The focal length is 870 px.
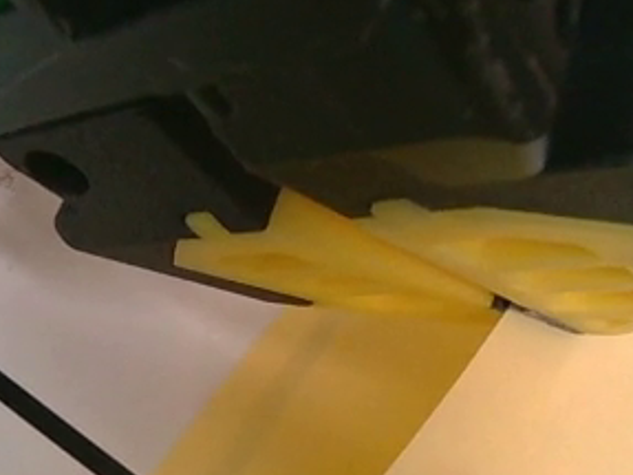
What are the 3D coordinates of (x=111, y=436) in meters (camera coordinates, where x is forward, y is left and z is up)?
(0.135, 0.033, -0.032)

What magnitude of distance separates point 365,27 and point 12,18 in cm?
2.1

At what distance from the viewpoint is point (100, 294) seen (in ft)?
0.478

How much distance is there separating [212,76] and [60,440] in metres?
0.096

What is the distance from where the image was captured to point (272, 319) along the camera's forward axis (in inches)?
6.17

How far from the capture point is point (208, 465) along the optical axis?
139 millimetres

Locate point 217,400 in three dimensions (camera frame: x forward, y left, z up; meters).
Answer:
(0.145, 0.017, -0.028)

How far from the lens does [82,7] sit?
0.050 m

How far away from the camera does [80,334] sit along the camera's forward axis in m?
0.141

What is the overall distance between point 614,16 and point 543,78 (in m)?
0.014

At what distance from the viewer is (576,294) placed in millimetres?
91

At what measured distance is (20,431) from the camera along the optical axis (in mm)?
129

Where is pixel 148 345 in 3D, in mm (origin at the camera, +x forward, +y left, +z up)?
(145, 28, -18)

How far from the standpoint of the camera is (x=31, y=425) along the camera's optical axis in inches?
5.13

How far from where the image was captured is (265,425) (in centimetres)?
14.6
